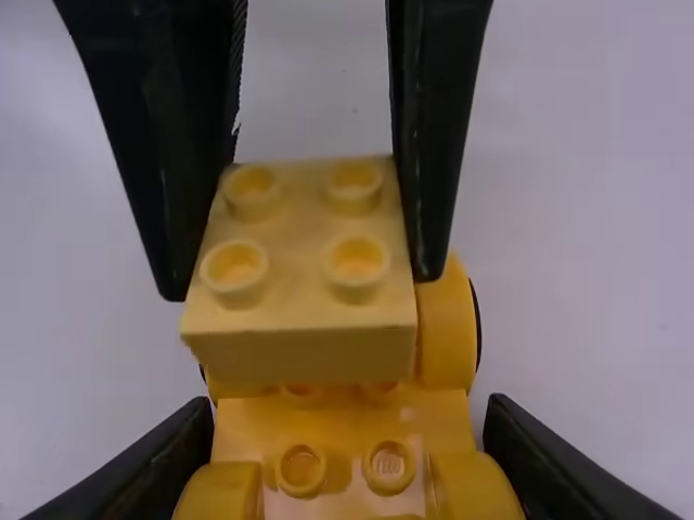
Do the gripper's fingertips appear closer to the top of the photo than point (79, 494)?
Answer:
Yes.
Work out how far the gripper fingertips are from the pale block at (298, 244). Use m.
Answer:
0.047 m.
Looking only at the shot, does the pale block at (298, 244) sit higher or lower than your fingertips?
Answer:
Higher.
